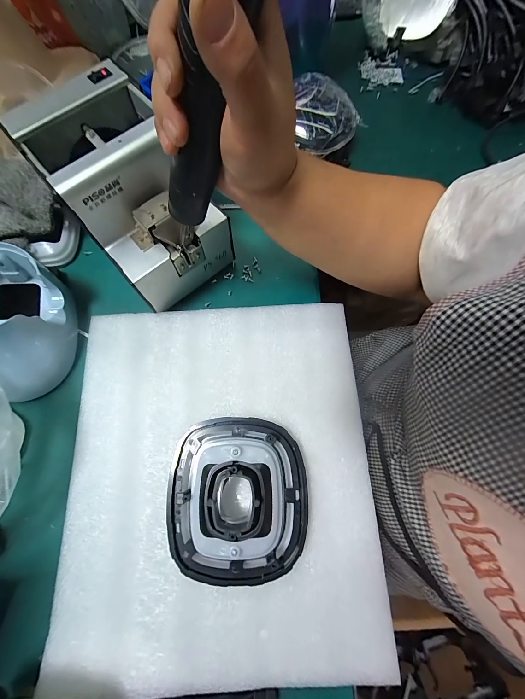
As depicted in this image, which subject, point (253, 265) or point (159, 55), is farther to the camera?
point (253, 265)

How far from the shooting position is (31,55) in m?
0.378

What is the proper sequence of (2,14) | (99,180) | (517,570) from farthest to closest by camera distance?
(2,14)
(99,180)
(517,570)

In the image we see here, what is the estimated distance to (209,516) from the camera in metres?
0.239

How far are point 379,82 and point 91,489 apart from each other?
736 mm

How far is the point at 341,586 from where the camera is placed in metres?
0.247

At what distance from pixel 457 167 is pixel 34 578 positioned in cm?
76.6

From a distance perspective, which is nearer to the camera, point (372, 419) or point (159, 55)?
point (159, 55)

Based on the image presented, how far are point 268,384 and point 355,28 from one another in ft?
2.298

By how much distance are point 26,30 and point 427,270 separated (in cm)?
62.3

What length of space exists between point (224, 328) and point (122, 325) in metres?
0.123

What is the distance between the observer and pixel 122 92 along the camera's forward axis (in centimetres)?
26.5

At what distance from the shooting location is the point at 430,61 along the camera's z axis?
0.481m

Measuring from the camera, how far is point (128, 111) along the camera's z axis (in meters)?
0.278

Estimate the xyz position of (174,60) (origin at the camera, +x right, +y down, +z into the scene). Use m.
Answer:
(-0.046, -0.150, 0.143)

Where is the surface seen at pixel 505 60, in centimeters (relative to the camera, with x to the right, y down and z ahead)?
(35.4, -42.2, 41.8)

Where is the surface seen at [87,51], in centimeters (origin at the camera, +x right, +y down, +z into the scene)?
(-28.9, -48.9, 44.8)

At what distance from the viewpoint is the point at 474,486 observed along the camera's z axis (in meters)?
0.195

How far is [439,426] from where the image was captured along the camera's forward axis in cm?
21.1

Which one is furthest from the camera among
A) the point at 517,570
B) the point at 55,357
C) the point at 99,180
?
the point at 55,357

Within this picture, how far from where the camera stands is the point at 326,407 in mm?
295

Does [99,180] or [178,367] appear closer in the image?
[99,180]

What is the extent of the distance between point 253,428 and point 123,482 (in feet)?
0.479
